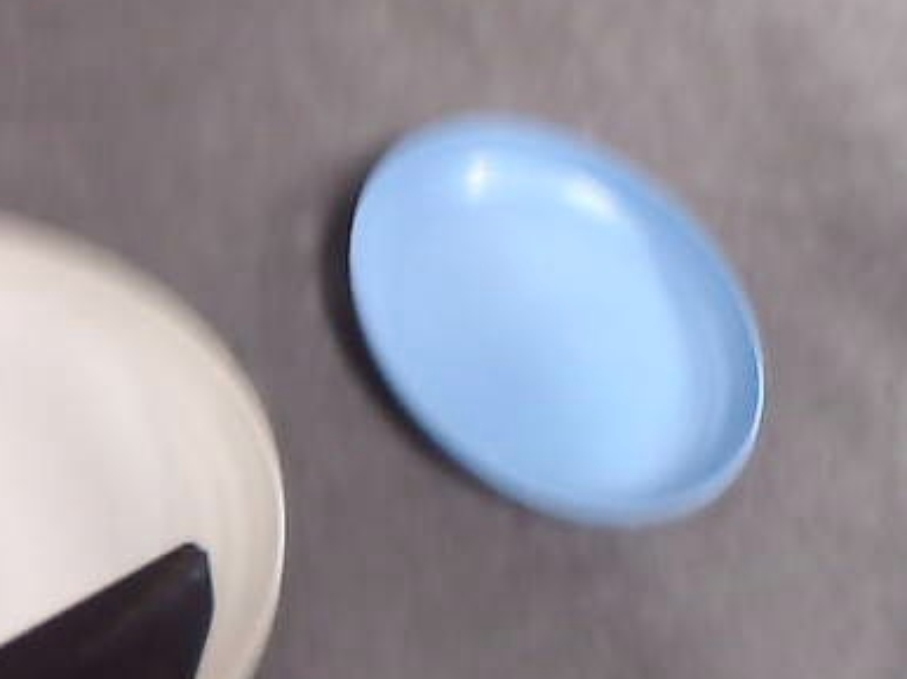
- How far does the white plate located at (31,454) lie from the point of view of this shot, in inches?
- 13.2 inches
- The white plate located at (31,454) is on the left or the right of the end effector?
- Left
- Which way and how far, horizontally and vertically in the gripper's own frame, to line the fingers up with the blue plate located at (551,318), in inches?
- Left: 1.1 inches and down: 3.9 inches
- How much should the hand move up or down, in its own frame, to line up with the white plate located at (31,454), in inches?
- Down: 3.5 inches
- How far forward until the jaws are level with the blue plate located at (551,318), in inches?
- 13.5 inches
